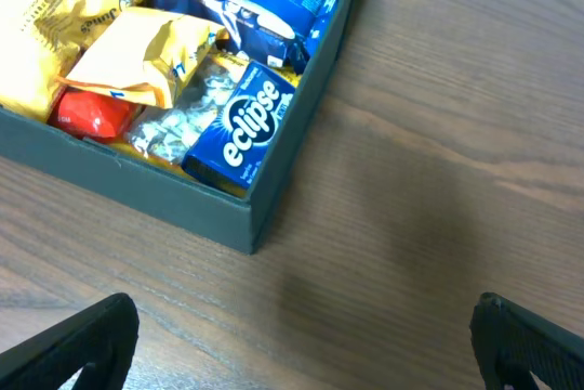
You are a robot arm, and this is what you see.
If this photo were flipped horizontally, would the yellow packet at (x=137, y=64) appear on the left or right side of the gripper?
right
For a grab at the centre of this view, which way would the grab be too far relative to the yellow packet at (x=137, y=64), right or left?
right
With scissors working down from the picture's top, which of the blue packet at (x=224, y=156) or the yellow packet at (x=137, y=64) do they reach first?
the yellow packet
